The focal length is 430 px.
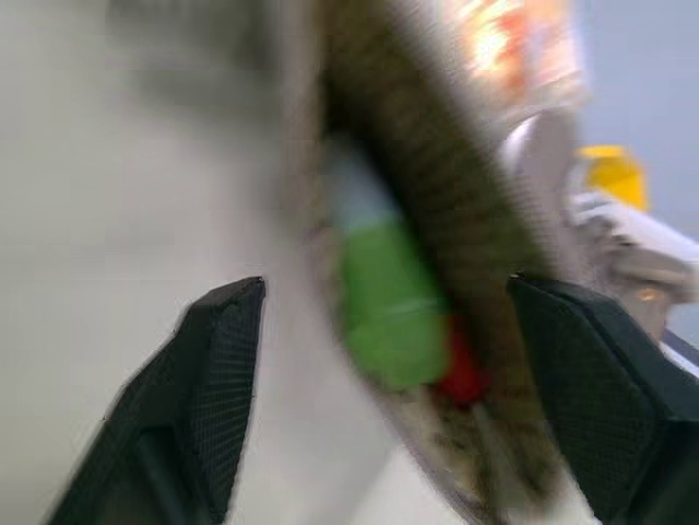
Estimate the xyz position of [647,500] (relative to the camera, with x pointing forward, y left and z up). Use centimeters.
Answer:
(6.1, -4.3, -3.4)

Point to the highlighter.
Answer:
(382, 307)

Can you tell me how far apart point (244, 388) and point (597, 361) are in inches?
2.43

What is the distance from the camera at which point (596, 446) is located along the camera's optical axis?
69 mm

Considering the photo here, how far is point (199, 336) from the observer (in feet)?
0.227

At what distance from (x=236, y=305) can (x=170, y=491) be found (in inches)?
1.28

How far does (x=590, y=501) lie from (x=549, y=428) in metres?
0.015

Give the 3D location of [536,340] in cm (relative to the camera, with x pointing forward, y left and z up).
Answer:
(8.9, -3.9, -1.6)

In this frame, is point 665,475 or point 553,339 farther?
point 553,339

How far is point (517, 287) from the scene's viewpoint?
96 millimetres

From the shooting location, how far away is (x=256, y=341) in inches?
3.80

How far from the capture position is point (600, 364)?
0.066 m

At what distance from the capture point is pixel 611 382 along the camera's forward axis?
2.52 inches

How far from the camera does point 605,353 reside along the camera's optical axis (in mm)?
65

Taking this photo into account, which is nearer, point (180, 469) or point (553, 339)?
point (180, 469)

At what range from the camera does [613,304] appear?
0.074m
